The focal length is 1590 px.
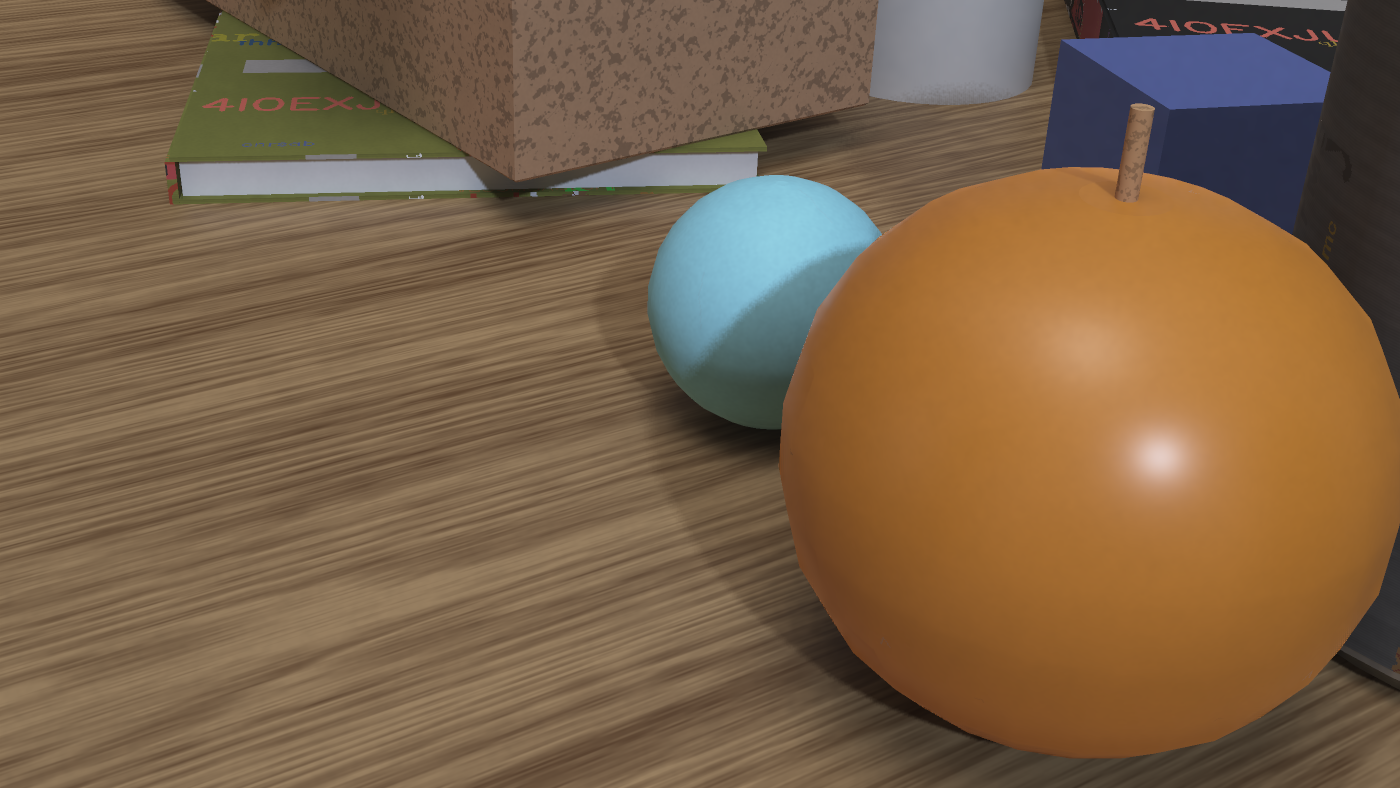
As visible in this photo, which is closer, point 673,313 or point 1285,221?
point 673,313

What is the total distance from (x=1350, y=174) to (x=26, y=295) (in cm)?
22.2

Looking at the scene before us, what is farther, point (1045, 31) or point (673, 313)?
point (1045, 31)

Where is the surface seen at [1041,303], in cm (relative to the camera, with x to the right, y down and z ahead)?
(3.4, -0.9, 15.8)

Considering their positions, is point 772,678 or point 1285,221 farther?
point 1285,221

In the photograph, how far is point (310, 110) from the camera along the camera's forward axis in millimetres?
351

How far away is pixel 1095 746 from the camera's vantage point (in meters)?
0.169

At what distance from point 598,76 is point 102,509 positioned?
138mm

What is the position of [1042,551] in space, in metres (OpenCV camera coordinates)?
(0.033, 0.015, 0.154)

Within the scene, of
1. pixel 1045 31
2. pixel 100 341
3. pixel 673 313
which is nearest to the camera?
pixel 673 313

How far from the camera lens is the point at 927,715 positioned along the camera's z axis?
19.4cm

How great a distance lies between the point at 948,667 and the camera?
0.166 metres

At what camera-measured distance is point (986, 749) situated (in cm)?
18.9

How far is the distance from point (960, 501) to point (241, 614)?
0.330 ft

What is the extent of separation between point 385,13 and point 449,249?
0.064 meters

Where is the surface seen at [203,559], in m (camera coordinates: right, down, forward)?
(-0.068, 0.023, 0.217)

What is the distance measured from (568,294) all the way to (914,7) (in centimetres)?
14.7

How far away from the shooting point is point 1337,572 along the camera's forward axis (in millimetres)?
159

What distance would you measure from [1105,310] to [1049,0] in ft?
1.219

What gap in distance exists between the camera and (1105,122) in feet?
0.964

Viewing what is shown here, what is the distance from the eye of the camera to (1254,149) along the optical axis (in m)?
0.280

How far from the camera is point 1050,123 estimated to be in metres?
0.315

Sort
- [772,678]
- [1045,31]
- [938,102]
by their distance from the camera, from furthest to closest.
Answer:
[1045,31] → [938,102] → [772,678]
